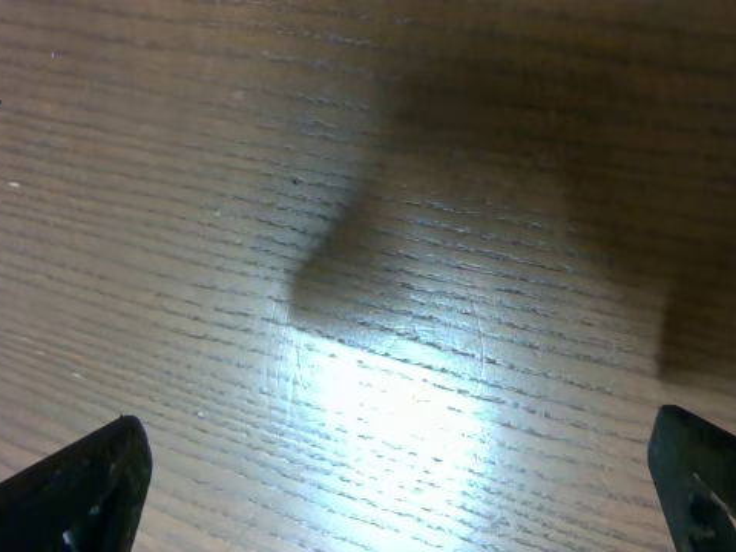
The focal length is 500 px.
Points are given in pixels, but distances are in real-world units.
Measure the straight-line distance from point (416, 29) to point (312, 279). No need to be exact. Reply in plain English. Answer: Just about 6 cm.
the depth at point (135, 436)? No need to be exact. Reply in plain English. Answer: Its depth is about 9 cm.
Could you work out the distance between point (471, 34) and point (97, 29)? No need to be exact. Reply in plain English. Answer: 9 cm
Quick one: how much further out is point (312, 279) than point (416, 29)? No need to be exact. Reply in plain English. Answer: Around 2 cm deeper.
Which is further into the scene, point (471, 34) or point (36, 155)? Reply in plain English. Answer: Point (36, 155) lies farther out.
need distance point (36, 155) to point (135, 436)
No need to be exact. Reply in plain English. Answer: approx 9 cm
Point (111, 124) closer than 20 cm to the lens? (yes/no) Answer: Yes.
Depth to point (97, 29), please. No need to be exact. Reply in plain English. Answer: 12 cm or so.
